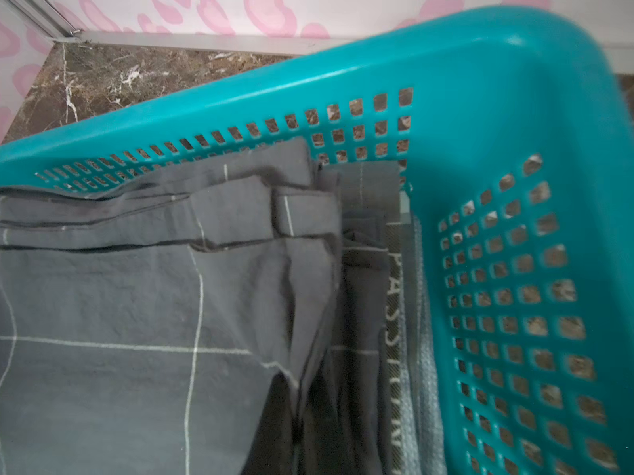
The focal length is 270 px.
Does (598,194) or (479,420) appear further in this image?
(479,420)

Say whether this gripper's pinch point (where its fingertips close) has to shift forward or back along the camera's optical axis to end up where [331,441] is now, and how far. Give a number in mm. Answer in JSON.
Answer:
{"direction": "back", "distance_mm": 30}

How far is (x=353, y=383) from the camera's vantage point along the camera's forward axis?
4.52 inches

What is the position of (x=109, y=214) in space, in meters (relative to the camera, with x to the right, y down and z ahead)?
(-0.119, -0.012, 0.141)

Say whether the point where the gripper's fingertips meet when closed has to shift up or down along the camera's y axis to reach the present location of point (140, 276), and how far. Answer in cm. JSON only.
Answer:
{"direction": "up", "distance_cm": 3.3}

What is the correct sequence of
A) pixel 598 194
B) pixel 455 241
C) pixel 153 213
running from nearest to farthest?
pixel 598 194
pixel 153 213
pixel 455 241

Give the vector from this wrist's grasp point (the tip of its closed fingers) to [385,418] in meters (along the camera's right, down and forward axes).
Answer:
(0.039, 0.025, 0.028)

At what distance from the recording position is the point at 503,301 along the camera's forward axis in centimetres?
12.3

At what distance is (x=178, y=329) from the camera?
116 millimetres

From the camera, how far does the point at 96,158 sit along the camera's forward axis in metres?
0.15

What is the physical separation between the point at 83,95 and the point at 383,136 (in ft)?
1.39

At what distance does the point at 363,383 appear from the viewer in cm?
11.4

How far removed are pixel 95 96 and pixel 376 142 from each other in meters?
0.39

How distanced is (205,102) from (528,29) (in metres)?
0.13

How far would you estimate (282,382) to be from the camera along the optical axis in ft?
0.28

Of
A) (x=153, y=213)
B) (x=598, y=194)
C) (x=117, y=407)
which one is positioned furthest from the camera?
(x=153, y=213)

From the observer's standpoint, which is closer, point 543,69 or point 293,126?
point 543,69

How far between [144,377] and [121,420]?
0.02 m

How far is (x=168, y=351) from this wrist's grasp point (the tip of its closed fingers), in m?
0.06

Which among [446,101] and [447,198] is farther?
[447,198]

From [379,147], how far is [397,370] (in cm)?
10.7

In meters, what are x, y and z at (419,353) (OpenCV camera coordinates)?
(0.054, 0.058, 0.149)

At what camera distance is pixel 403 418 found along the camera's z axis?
131 mm

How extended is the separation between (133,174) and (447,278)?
20.6 centimetres

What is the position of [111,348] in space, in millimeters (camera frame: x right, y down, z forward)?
(-98, 50, 117)

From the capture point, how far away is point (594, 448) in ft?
0.29

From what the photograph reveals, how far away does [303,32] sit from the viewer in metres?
0.27
